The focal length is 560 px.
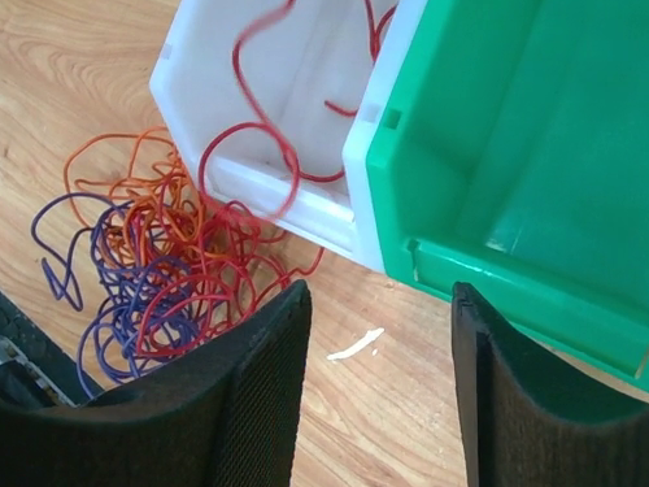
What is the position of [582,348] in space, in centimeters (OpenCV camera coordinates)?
(9.2, 3.8, 18.9)

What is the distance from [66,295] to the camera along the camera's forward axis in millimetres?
398

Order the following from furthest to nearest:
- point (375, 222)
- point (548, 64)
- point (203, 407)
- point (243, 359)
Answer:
point (548, 64) > point (375, 222) > point (243, 359) > point (203, 407)

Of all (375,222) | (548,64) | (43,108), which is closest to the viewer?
(375,222)

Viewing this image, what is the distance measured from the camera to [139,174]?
37.7 cm

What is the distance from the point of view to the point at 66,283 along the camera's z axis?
0.40 meters

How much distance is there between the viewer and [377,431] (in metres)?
0.27

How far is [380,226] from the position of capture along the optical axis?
0.702ft

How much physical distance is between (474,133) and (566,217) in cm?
5.4

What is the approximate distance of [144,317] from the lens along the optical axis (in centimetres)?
28.7

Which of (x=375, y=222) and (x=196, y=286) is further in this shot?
(x=196, y=286)

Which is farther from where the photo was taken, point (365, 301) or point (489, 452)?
point (365, 301)

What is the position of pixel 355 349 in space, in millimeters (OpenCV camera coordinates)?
(16, 52, 276)

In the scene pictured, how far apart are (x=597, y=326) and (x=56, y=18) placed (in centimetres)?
44.7

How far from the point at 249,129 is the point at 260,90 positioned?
0.02m

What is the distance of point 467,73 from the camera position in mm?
207

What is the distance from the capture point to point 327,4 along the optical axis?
0.31 meters

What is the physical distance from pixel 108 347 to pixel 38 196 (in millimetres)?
135

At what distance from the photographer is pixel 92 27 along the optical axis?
0.42m

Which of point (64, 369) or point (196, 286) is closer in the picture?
point (196, 286)

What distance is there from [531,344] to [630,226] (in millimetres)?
147

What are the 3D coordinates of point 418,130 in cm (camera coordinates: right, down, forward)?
(3.3, -4.0, 19.3)

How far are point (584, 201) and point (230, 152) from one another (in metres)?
0.18
